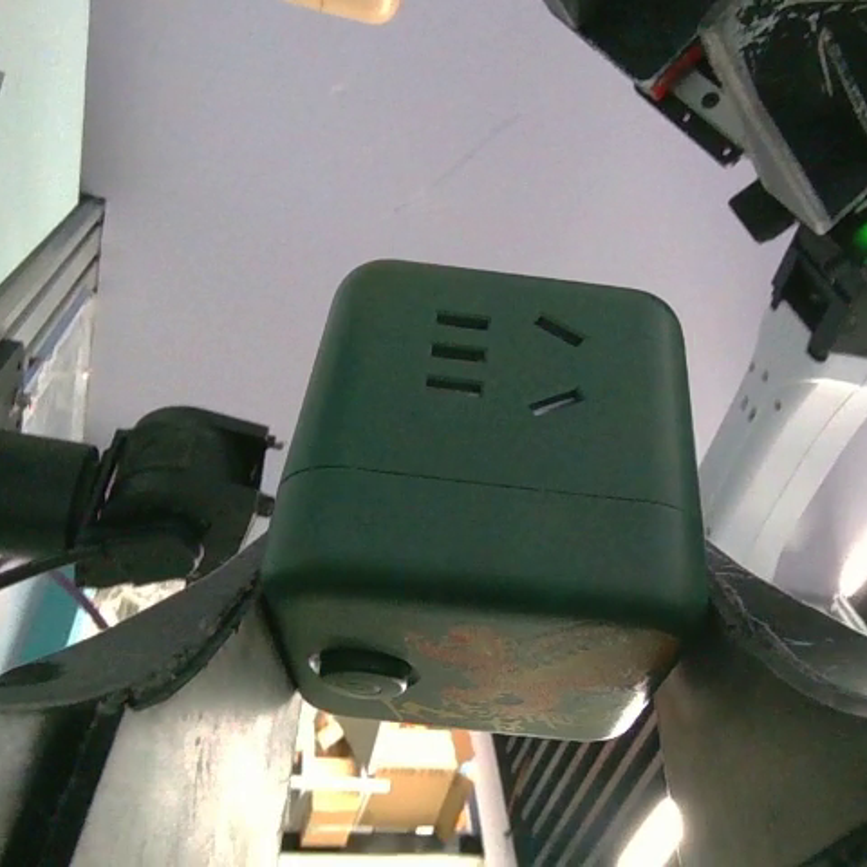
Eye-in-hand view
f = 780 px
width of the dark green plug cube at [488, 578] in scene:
54 mm
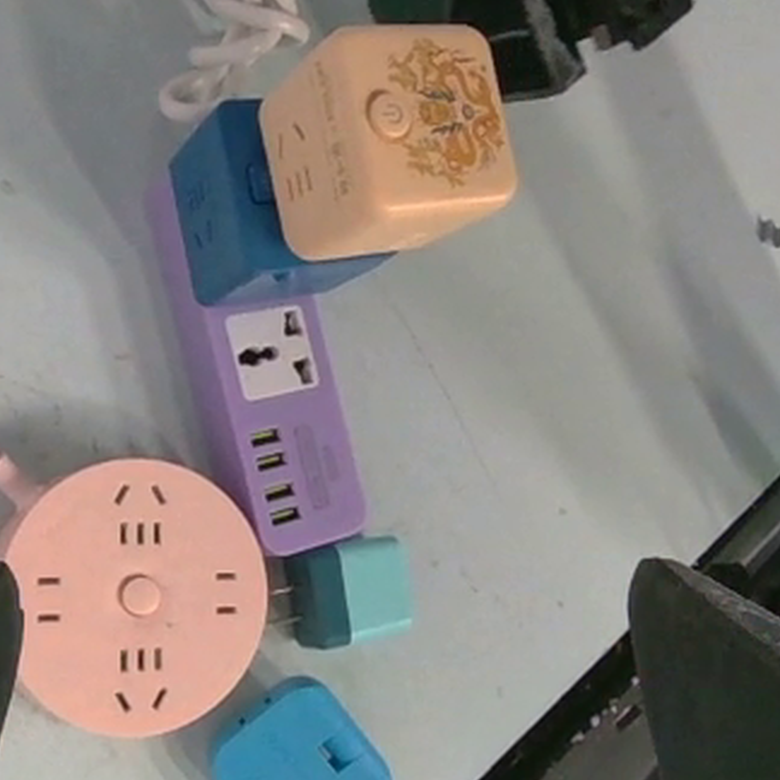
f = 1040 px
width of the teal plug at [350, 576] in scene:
51 mm
